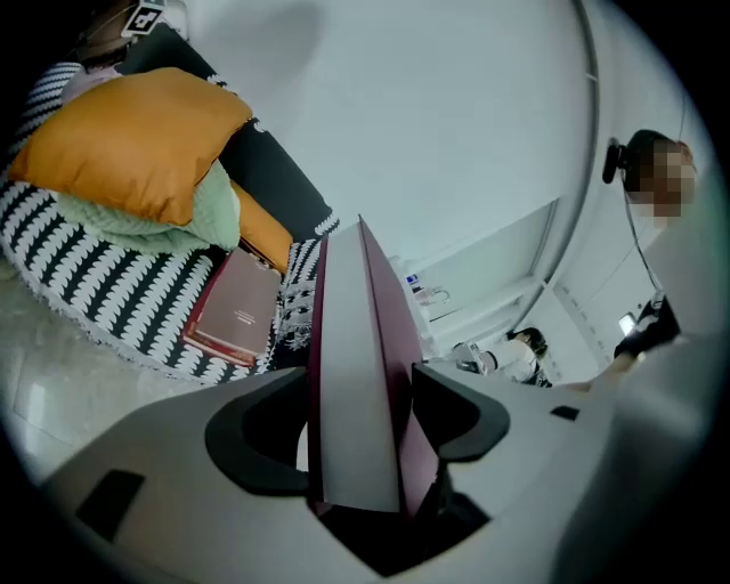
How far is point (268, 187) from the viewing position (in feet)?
1.762

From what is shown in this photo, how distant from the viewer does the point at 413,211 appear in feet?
2.804

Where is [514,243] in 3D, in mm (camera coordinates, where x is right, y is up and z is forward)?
(1586, 452, 1409)

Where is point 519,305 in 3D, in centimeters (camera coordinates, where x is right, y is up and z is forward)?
(309.7, -35.7, 267.8)

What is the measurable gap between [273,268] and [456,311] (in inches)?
98.71

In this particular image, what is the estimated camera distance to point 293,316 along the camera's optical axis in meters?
0.501

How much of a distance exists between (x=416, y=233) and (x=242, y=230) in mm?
874

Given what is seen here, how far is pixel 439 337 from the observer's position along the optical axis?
8.230 feet

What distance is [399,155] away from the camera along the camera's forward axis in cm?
63.0

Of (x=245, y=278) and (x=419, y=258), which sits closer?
(x=245, y=278)

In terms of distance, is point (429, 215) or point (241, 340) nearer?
point (241, 340)

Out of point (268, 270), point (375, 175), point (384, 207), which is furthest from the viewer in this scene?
point (384, 207)

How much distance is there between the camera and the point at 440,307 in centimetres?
211.9

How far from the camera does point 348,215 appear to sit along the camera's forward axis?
801mm

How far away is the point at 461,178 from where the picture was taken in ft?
2.422

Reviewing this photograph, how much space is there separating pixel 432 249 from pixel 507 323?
379.1 cm

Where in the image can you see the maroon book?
(356,364)

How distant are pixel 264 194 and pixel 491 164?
3.650ft
